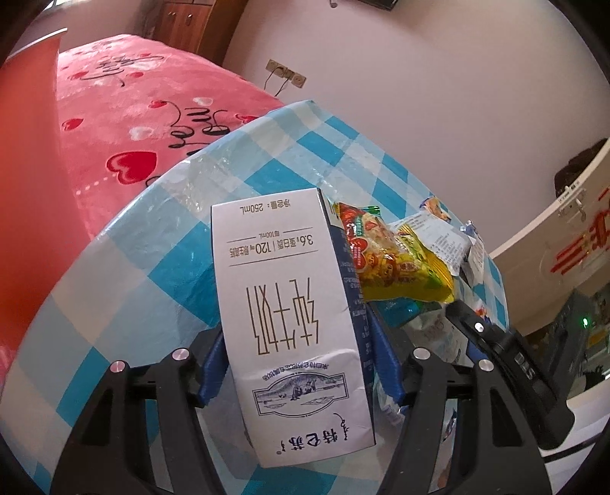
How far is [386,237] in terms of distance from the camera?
0.154 metres

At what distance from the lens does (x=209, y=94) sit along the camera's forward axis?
450 mm

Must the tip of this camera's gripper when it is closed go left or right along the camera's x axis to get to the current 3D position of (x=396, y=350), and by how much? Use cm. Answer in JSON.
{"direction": "right", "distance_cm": 3.7}

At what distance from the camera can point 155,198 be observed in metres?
0.142

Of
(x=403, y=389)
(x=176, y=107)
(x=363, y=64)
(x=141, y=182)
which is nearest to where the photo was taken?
(x=403, y=389)

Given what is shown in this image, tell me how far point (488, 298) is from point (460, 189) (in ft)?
3.726

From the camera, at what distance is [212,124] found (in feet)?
1.312

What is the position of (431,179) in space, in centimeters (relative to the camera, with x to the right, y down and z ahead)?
(79.7, -42.3, 123.0)

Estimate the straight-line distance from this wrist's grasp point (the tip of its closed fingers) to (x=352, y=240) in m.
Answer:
0.056

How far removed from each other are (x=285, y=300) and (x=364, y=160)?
288 mm

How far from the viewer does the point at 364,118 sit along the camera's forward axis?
124.1 centimetres

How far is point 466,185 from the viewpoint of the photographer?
1.114m

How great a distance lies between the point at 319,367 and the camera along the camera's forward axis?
0.087 m

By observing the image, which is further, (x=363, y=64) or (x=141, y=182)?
(x=363, y=64)

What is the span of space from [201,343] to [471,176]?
150.5 centimetres

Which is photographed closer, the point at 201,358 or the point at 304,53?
the point at 201,358

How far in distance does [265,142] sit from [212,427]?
251mm

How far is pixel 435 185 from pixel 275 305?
1.472 m

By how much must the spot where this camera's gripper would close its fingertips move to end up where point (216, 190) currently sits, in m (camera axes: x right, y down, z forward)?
(-0.066, -0.081, 0.041)

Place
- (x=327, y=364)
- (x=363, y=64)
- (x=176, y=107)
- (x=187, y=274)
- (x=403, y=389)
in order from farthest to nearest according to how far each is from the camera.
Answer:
(x=363, y=64), (x=176, y=107), (x=187, y=274), (x=327, y=364), (x=403, y=389)

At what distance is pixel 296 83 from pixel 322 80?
0.194 m

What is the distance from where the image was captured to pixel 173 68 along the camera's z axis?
46.4cm

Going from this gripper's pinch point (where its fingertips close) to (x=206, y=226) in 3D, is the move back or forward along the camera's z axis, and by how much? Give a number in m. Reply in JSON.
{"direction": "forward", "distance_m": 0.023}

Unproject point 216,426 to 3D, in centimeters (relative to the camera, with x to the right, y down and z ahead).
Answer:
(-4.6, 9.7, 9.3)

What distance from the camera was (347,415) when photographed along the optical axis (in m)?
0.079

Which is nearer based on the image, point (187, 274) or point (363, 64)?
point (187, 274)

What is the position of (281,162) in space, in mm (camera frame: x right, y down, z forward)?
(-21, -88, 227)
